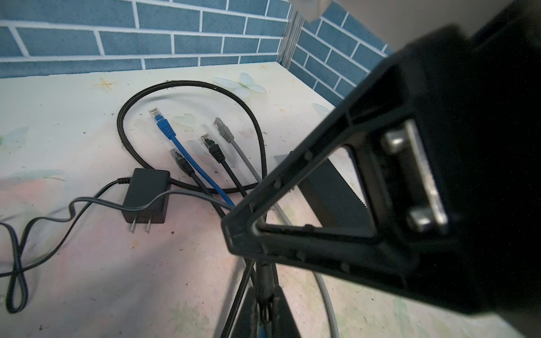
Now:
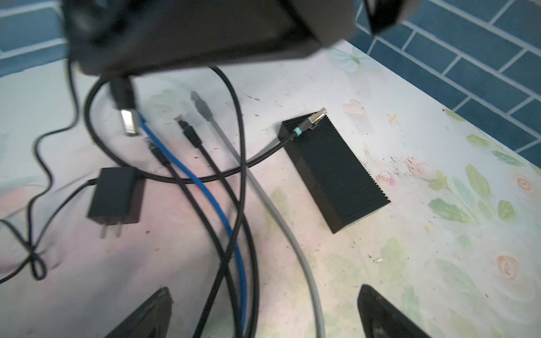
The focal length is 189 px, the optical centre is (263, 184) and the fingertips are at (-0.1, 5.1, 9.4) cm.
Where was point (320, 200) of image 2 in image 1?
[323, 217]
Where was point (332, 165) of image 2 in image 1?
[332, 190]
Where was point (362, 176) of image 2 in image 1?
[355, 200]
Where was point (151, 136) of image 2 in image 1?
[179, 148]
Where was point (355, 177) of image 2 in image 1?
[350, 200]
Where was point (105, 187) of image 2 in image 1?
[139, 185]
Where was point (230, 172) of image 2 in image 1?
[250, 186]
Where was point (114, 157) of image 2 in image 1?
[142, 162]
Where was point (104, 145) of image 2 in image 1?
[134, 150]
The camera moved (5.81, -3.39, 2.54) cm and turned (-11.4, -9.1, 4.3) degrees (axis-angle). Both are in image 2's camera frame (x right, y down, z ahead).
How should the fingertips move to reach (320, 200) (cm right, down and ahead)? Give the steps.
Same point in image 1: (323, 217)
Lens distortion: small
Without the rotation = (323, 217) rotated by (11.4, 9.1, -4.3) degrees = (358, 174)
Shift in x = 358 - 320 = 38 px
Pixels from centre = 358 - 263 = 95 px
Depth = (focal length * move right - pixels from centre * move ahead) / shift = (189 * 5.81 - 95 * 2.54) / 38 = (1098.09 - 241.3) / 38 = 856.79 / 38 = 22.5 cm
Right of the camera = (x - centre x) * depth / focal length = (320 - 263) * 22.5 / 189 = 6.8 cm
Down from the camera = (y - centre y) * depth / focal length = (200 - 184) * 22.5 / 189 = 1.9 cm
Offset = (right, down, depth) - fingertips = (6.8, 1.9, 22.5) - (-0.1, 5.1, 9.4) = (6.9, -3.2, 13.1) cm
Between the fingers? no
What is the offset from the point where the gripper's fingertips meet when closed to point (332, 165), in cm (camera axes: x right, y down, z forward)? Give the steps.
Same point in image 1: (332, 190)
Lens distortion: small
Without the rotation = (332, 190) rotated by (11.4, 9.1, -4.3) degrees = (369, 144)
Shift in x = 369 - 332 = 37 px
Pixels from centre = 369 - 263 = 106 px
Depth = (focal length * move right - pixels from centre * move ahead) / shift = (189 * 5.81 - 106 * 2.54) / 37 = (1098.09 - 269.24) / 37 = 828.85 / 37 = 22.4 cm
Right of the camera: about 8.2 cm
Down from the camera: about -2.1 cm
Offset = (right, down, depth) - fingertips = (8.2, -2.1, 22.4) - (-0.1, 5.1, 9.4) = (8.3, -7.2, 13.0) cm
Between the fingers? no
